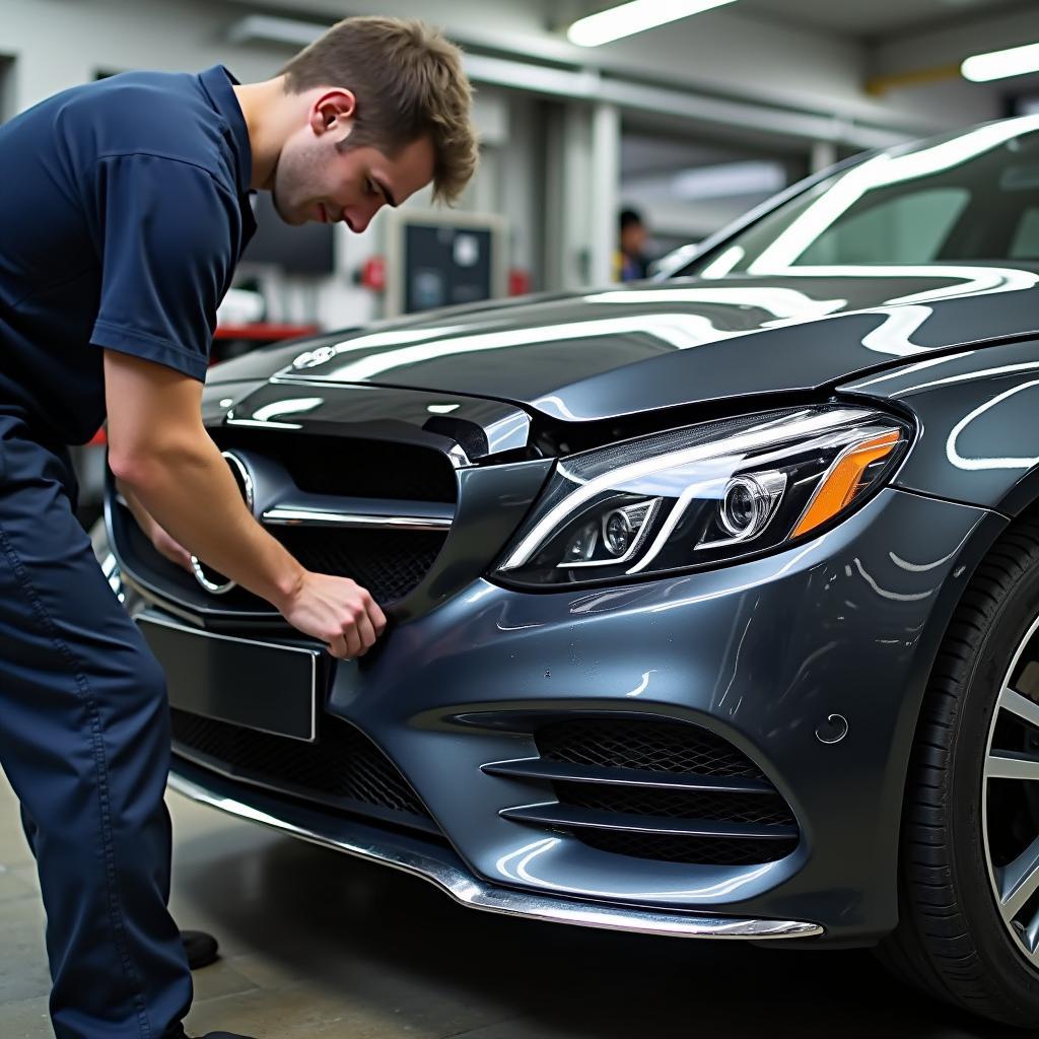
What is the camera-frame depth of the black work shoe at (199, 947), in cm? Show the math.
Edge pixels: (197, 930), (197, 970)
True size across the view ≈ 5.2 cm
Size in pixels = 970 - 930 = 40 px
Focal length ≈ 1370 px
Distance = focal length · true size / size in pixels = 1370 · 5.2 / 40 = 178.1 cm
